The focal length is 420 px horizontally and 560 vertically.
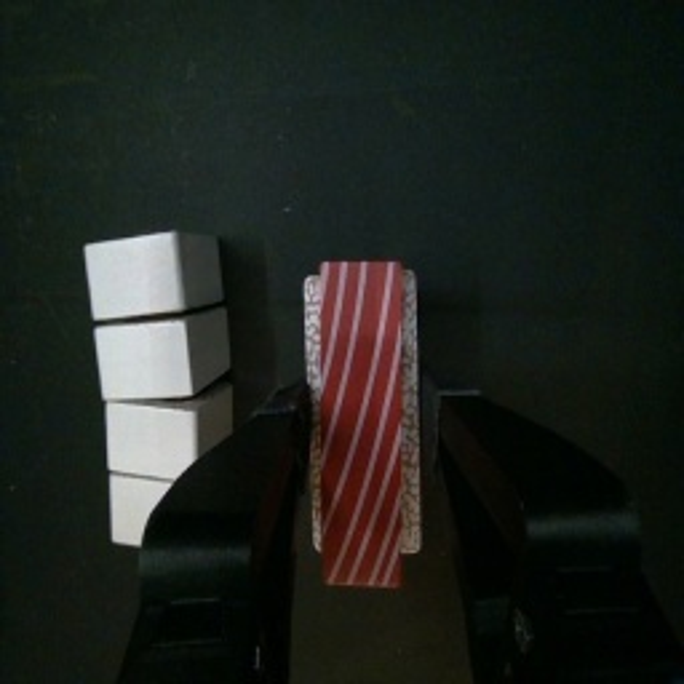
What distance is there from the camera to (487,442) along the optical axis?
0.091m

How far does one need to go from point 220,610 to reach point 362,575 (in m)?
0.064

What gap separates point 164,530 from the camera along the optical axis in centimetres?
7.2

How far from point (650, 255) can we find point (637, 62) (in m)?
0.048

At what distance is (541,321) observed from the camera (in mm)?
151

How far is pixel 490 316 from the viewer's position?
15.4 cm

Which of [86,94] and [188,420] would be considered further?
[86,94]

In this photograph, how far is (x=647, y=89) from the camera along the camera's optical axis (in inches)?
5.42

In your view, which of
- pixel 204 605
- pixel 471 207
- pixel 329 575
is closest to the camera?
pixel 204 605

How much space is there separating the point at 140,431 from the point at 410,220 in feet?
0.374

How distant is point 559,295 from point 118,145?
0.180 meters

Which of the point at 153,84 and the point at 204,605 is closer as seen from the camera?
the point at 204,605

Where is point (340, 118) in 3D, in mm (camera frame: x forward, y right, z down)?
(156, -1, -62)

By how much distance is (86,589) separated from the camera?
20.2 centimetres

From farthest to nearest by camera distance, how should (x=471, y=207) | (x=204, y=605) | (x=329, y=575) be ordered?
(x=471, y=207) → (x=329, y=575) → (x=204, y=605)

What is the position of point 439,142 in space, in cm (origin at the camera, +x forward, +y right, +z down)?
(15.1, 3.4, -5.3)

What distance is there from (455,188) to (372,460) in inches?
3.14

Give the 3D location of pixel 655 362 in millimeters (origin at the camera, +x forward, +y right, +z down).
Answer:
(146, 109, 6)

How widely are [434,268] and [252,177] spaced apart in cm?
7.5

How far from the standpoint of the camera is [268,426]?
4.12 inches

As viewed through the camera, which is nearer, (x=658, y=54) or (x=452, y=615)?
(x=658, y=54)

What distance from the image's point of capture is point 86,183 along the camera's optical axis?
0.180m

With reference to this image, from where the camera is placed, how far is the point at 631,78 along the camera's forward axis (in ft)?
0.454
